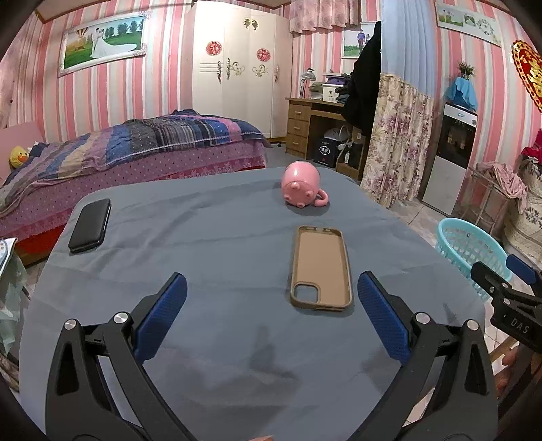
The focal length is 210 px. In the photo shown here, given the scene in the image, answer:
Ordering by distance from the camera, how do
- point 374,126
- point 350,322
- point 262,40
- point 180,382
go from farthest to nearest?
1. point 262,40
2. point 374,126
3. point 350,322
4. point 180,382

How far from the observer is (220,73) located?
2153mm

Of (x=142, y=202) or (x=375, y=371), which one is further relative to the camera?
(x=142, y=202)

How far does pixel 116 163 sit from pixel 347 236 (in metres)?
1.114

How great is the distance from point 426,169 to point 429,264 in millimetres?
1899

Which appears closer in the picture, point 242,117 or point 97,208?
point 97,208

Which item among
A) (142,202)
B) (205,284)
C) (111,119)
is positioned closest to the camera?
(205,284)

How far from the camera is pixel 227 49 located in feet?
6.634

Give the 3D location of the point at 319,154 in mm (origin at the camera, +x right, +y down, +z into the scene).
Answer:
(569, -713, 2346)

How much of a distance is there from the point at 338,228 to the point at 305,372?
24.8 cm

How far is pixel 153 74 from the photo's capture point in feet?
6.788

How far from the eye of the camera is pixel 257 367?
0.515ft

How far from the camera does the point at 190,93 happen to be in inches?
85.56

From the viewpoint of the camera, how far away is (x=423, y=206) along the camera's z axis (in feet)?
5.239

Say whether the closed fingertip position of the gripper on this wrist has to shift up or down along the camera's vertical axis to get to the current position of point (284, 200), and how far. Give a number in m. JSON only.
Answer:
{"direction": "up", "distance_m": 0.065}

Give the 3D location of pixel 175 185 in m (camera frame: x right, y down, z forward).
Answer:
(-0.221, -0.070, 0.449)

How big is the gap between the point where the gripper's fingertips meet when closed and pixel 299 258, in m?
0.162

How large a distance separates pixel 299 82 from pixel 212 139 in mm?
2266

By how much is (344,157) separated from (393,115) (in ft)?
3.887

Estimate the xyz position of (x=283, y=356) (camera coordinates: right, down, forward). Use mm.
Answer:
(12, 135, 169)

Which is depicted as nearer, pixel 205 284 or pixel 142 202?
pixel 205 284

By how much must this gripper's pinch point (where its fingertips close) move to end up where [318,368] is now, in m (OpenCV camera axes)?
(0.046, 0.111, 0.026)

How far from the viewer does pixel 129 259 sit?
0.840ft

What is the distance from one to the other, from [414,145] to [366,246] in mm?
1452

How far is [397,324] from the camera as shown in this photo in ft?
0.209

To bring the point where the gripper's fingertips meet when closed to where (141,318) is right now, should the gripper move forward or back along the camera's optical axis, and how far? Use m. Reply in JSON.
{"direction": "back", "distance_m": 0.064}

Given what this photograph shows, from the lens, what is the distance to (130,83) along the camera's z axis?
193.4 cm
